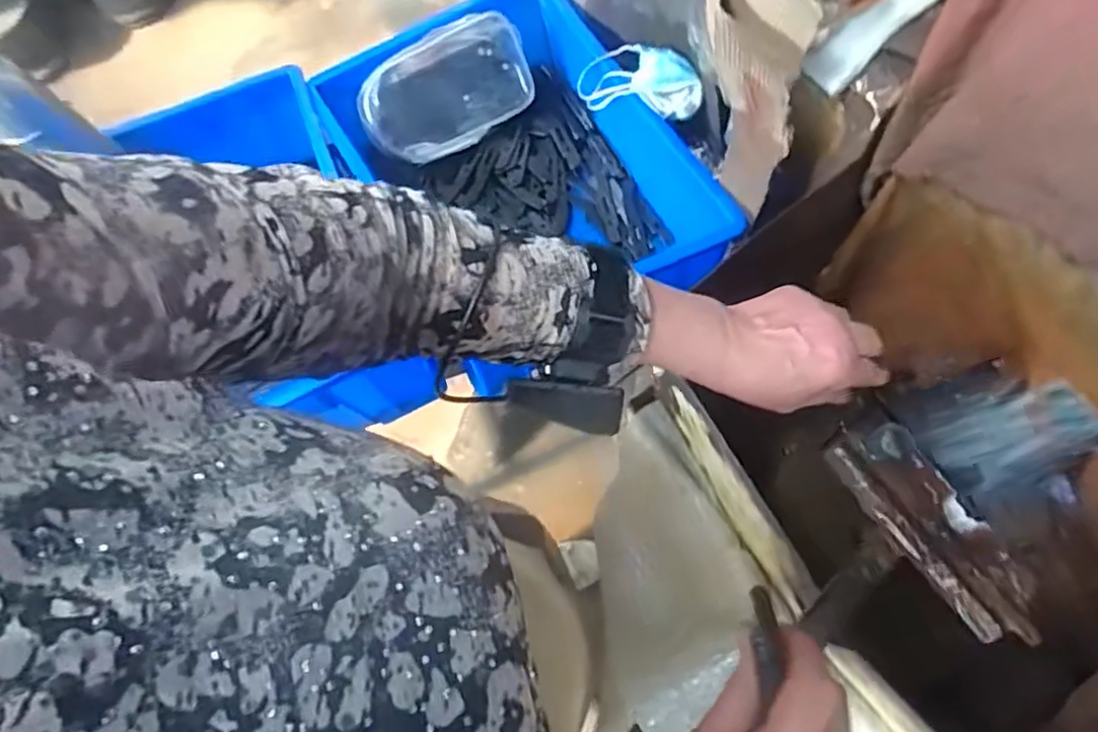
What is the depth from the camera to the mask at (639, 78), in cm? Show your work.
Edge pixels: (578, 79), (703, 97)
Real span across the line of sight ≈ 12.9 cm
Apparent span = √((703 - 578)² + (97 - 79)²) = 126 px
Focal length ≈ 650 px
Distance from the camera = focal length × real span / apparent span = 650 × 12.9 / 126 = 66.5 cm
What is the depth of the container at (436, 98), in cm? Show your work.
Edge pixels: (368, 139), (523, 47)
Real span across the line of sight ≈ 20.8 cm
Apparent span = √((523 - 368)² + (139 - 47)²) = 180 px
Distance from the camera = focal length × real span / apparent span = 650 × 20.8 / 180 = 75.1 cm
